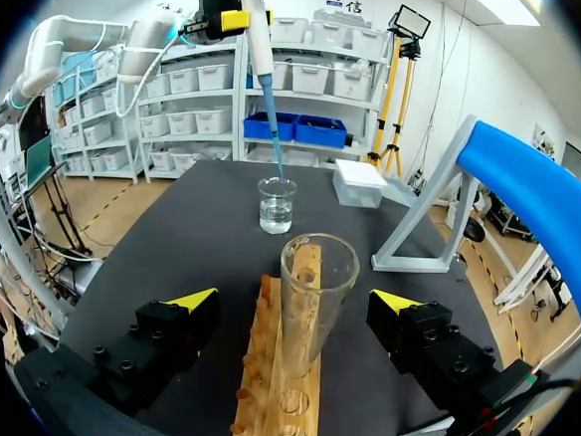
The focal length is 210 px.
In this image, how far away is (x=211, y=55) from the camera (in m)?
1.56

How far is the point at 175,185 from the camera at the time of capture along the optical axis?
49.6 centimetres

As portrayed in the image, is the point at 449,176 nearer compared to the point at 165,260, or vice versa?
the point at 449,176

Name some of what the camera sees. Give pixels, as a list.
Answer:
- test tube (314,304)

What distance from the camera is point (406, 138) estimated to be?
2009 mm

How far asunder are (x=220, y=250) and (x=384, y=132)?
7.288 feet

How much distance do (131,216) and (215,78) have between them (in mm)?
1438

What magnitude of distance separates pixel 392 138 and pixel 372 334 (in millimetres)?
2288

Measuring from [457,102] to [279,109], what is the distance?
2.16 metres

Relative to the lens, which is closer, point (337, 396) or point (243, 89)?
point (337, 396)

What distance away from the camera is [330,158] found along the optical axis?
213.8 centimetres

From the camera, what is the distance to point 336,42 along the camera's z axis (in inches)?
46.35

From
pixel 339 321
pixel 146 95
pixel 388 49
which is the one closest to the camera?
pixel 339 321

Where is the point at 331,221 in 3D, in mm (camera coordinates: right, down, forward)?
(83, 7, 416)

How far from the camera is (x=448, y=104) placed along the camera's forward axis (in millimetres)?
1668

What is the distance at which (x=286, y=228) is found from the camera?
376 mm

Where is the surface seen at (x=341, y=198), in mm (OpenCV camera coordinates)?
(116, -44, 466)

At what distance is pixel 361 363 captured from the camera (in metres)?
0.19
